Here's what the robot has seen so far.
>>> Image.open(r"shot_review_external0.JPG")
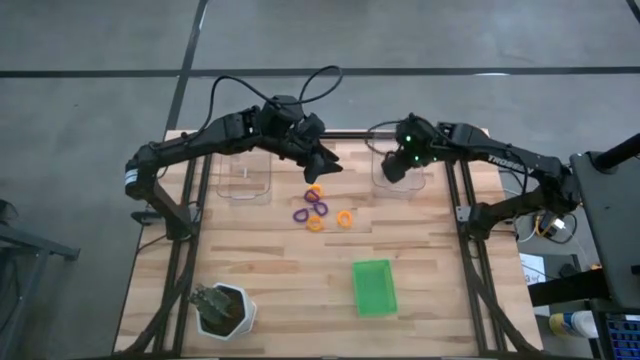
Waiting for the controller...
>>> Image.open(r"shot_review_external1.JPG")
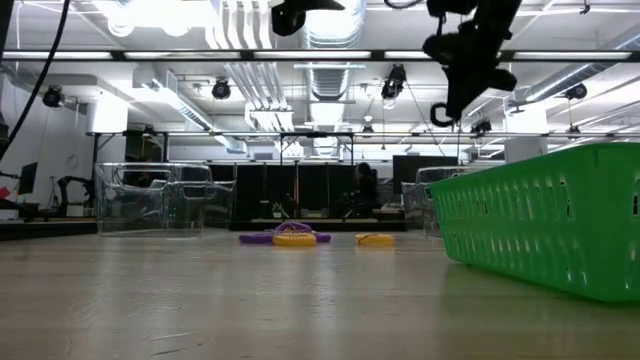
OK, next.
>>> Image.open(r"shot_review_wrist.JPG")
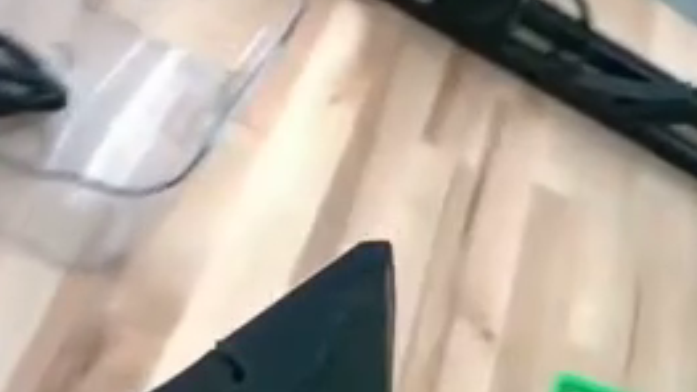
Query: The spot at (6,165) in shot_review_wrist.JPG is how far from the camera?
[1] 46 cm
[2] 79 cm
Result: [1]
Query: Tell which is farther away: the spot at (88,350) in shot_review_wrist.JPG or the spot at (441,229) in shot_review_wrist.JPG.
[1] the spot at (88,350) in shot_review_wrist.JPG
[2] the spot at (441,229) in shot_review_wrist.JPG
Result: [2]
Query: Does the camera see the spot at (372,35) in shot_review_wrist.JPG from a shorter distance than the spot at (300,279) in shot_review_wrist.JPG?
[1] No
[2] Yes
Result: [1]
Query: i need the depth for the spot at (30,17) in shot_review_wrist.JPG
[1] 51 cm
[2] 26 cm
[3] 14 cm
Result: [1]
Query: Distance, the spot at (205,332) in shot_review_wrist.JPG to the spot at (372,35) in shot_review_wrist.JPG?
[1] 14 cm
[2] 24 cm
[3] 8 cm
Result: [2]
